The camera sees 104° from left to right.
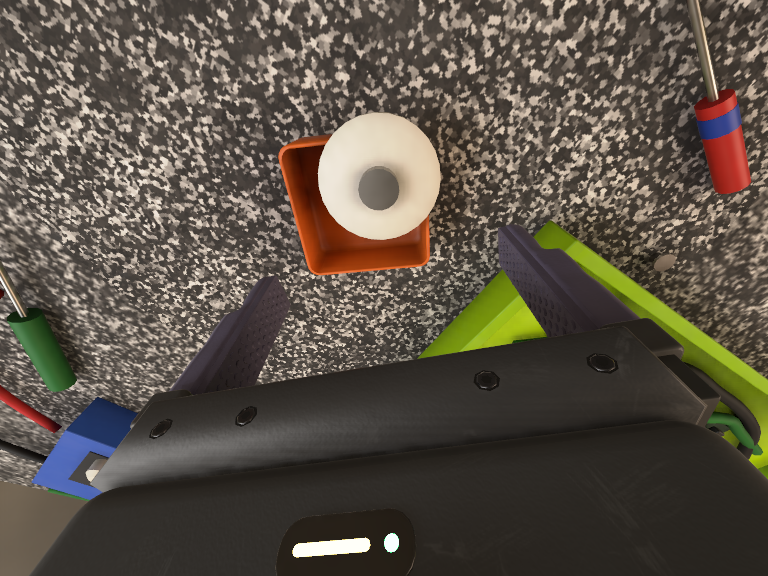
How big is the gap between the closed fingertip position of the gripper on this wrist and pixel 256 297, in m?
0.063

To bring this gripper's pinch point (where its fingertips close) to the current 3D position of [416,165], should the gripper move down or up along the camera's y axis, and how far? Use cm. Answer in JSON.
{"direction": "up", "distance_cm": 7.5}

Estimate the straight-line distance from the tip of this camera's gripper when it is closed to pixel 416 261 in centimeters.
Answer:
12.6

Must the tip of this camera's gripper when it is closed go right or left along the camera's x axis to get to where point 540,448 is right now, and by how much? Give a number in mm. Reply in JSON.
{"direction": "right", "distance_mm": 22}

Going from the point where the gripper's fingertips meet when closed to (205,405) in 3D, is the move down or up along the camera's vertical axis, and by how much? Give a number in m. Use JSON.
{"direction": "down", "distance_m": 0.037}

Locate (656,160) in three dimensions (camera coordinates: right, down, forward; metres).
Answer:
(0.243, -0.114, 0.268)

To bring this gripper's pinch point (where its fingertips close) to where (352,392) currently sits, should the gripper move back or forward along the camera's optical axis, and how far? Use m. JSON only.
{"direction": "back", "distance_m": 0.090}

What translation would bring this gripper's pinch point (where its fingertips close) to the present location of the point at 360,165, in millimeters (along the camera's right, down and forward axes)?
(-17, -74, 53)

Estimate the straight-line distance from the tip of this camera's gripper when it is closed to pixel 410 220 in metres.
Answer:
0.090

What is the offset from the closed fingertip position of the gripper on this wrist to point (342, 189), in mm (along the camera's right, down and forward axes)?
(-31, -61, 63)

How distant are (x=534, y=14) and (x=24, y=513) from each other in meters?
1.933

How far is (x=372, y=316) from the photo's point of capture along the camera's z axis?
365 millimetres

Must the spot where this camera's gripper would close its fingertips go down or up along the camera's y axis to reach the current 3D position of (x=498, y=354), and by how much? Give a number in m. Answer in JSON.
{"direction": "down", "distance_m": 0.023}

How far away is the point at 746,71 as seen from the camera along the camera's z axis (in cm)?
23.3

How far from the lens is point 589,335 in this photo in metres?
0.061

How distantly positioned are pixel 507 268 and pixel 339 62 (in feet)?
0.688

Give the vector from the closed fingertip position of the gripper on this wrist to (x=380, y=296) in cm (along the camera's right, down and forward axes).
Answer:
(-0.5, 1.9, 19.6)

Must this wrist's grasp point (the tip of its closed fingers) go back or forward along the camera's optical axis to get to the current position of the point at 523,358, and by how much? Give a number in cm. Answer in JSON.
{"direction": "back", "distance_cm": 9.3}

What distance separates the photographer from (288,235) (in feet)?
1.010

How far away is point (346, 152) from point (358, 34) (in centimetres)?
9.8
